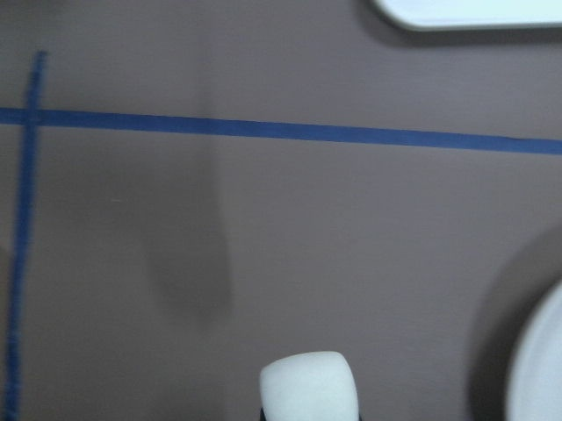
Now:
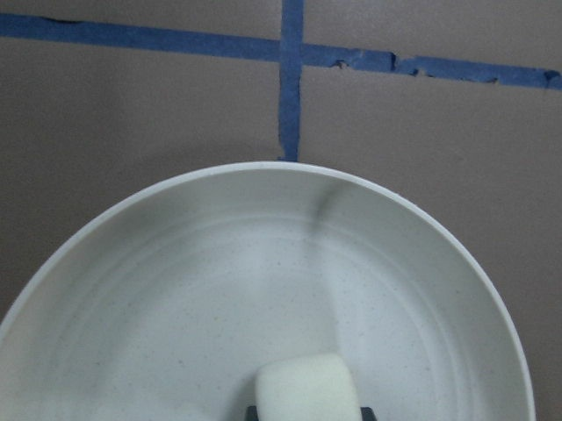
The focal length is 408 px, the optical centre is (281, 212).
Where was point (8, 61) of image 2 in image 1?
[492, 170]
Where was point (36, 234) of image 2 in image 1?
[509, 275]
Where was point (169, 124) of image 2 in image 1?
out of view
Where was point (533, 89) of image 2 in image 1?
out of view
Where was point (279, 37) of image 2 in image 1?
out of view
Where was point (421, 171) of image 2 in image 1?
out of view
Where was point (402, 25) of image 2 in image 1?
out of view
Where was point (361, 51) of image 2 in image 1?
out of view
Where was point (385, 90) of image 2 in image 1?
out of view
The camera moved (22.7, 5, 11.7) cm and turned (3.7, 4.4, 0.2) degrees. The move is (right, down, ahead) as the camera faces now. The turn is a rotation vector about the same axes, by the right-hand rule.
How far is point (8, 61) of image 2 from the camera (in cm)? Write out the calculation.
In image 1: (492, 170)
Lens distortion: small
With the camera's turn undone = (492, 170) rotated by (-3.7, -4.4, -0.2) degrees = (453, 197)
Shift in x = 453 - 8 = 445 px
Pixels from centre = 453 - 281 = 172 px
Depth = (focal length · move right - pixels from centre · move ahead) / shift = (408 · 22.7 - 172 · 11.7) / 445 = (9261.6 - 2012.4) / 445 = 7249.2 / 445 = 16.3 cm
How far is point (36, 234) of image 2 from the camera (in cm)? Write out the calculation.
In image 1: (509, 275)
Lens distortion: small
With the camera's turn undone = (509, 275) rotated by (-3.7, -4.4, -0.2) degrees = (472, 299)
Shift in x = 472 - 36 = 436 px
Pixels from centre = 472 - 281 = 191 px
Depth = (focal length · move right - pixels from centre · move ahead) / shift = (408 · 22.7 - 191 · 11.7) / 436 = (9261.6 - 2234.7) / 436 = 7026.9 / 436 = 16.1 cm
